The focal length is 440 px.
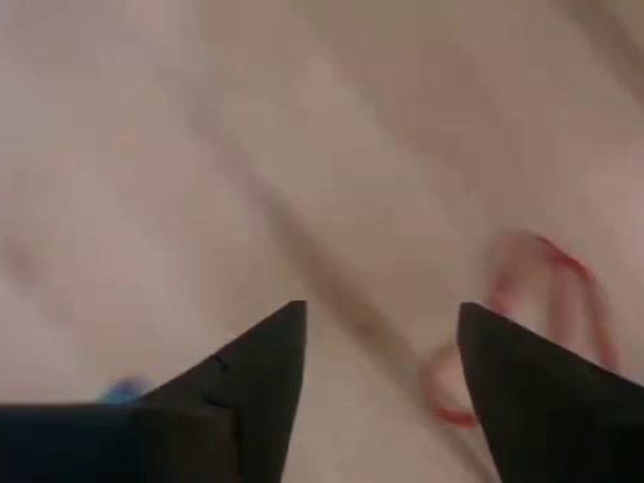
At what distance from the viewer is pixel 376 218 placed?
0.156 meters

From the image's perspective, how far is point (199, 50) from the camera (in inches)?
6.24

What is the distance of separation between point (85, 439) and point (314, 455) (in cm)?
14.0

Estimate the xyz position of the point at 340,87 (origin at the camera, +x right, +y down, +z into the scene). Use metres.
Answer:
(0.007, -0.055, 0.156)

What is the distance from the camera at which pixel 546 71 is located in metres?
0.151

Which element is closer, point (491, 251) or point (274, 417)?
point (274, 417)

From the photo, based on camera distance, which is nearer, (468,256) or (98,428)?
(98,428)

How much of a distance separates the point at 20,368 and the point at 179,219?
81mm

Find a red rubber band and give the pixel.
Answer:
(534, 322)

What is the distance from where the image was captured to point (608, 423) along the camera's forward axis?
0.053 m

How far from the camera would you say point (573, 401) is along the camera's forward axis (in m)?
0.059

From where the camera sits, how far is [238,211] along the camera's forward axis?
0.521 feet

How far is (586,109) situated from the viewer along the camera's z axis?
5.91 inches

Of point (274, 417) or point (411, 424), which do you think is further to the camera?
point (411, 424)

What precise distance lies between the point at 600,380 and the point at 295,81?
13.2cm

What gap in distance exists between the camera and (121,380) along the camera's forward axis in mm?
163

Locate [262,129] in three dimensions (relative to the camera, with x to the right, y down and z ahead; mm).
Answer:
(-21, -40, 158)

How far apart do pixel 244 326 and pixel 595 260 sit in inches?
5.09
